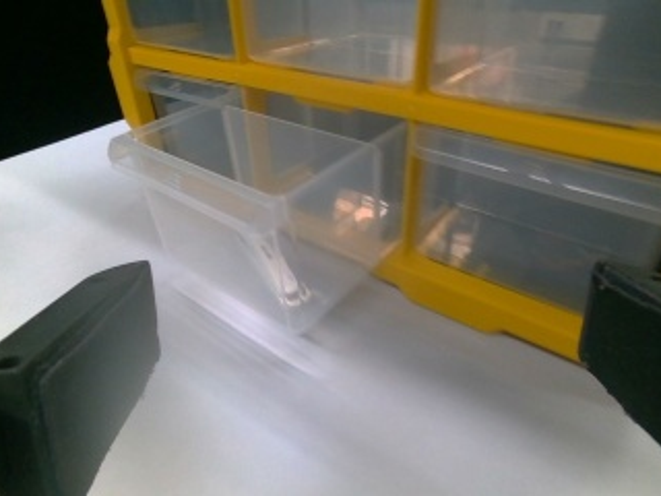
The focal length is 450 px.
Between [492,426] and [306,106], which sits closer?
[492,426]

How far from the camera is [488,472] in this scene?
0.605 feet

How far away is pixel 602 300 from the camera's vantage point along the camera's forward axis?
0.082m

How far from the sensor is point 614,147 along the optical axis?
16.9 cm

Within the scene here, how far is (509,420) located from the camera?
0.203 metres

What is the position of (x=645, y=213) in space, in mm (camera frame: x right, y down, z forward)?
(122, -13, 174)

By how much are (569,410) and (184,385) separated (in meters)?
0.184

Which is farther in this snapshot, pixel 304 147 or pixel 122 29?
pixel 122 29

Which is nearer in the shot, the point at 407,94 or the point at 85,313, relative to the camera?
the point at 85,313

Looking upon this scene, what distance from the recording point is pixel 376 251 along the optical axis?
0.251 meters

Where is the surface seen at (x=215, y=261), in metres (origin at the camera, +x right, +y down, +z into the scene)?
(-0.061, 0.007, 0.238)

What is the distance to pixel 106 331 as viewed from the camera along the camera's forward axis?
71mm

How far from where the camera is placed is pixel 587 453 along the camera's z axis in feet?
0.619

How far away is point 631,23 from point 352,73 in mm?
123

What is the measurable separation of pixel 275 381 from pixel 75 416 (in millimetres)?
167

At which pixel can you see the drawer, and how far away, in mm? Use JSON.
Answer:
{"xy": [246, 207], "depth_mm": 176}

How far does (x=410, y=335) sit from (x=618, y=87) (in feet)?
0.488

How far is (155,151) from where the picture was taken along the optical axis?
20.9 cm
